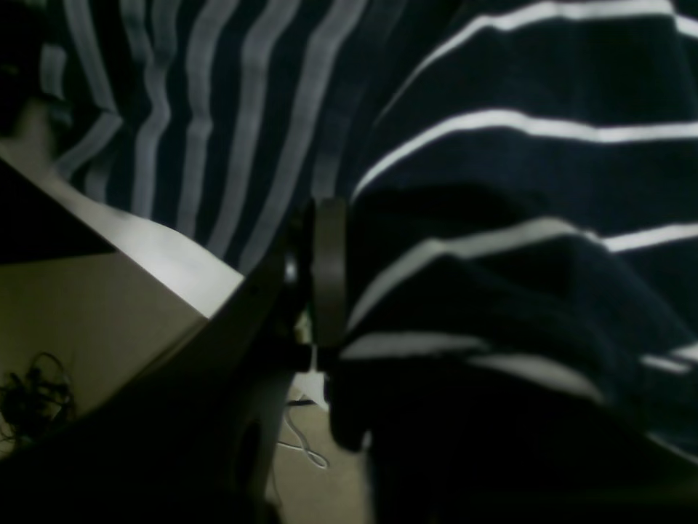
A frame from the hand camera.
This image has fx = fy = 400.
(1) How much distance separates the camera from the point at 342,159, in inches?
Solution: Approximately 7.7 in.
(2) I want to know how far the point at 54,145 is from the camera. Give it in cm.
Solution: Approximately 30.4 cm.
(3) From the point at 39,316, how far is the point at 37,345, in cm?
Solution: Looks like 14.6 cm.
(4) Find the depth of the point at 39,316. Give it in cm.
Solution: It's 168.1 cm away.
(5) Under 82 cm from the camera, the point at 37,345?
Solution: no
